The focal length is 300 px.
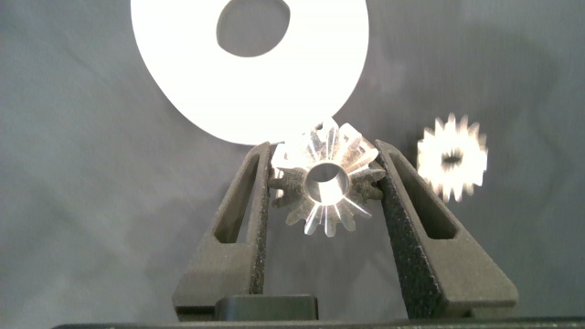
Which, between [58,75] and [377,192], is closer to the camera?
[377,192]

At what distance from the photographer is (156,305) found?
0.705ft

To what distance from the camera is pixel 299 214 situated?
4.30 inches

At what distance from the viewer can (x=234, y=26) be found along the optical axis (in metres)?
0.182

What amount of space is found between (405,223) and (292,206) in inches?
1.61

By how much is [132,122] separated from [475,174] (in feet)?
0.707

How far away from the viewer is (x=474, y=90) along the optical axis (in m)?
0.187

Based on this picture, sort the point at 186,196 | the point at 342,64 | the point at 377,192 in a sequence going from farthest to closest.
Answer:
the point at 186,196 > the point at 342,64 > the point at 377,192

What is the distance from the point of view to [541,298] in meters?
0.211

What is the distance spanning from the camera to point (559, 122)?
190 mm

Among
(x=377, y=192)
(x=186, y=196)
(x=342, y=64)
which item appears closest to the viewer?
(x=377, y=192)

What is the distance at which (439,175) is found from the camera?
173 mm

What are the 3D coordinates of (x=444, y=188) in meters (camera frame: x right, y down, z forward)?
(0.087, 0.014, 0.174)

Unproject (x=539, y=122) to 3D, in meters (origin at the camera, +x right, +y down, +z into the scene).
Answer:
(0.157, -0.028, 0.190)

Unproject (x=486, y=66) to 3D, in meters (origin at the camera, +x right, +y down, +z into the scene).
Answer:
(0.119, -0.062, 0.185)

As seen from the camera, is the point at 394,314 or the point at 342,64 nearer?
the point at 342,64

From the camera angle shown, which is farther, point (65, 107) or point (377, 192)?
point (65, 107)

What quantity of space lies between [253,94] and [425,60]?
0.358 feet

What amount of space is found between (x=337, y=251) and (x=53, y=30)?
0.232m

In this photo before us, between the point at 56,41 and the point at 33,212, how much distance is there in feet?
0.380

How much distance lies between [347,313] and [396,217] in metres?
0.153

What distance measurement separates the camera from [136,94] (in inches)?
7.46

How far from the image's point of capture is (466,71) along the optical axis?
0.185 m
